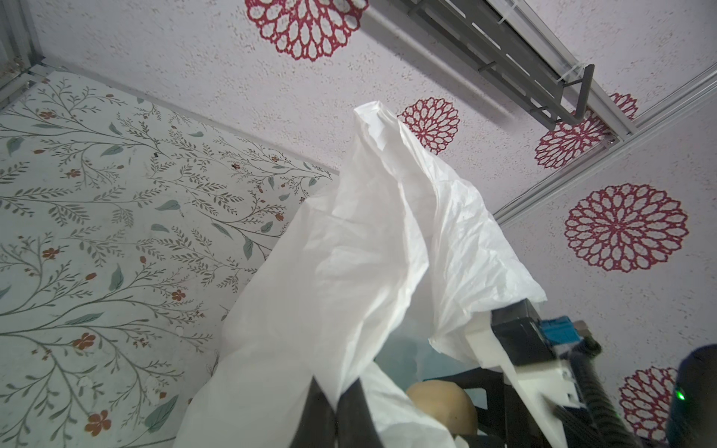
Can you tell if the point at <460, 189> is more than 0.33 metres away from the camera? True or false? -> False
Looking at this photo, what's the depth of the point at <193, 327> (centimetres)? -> Around 31 centimetres.
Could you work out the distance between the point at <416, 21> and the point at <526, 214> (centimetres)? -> Roughly 72 centimetres in a straight line.
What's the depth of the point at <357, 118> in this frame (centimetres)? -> Close to 16 centimetres.
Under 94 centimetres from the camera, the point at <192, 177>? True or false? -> True
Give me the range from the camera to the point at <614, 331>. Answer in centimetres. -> Somewhere near 59 centimetres.
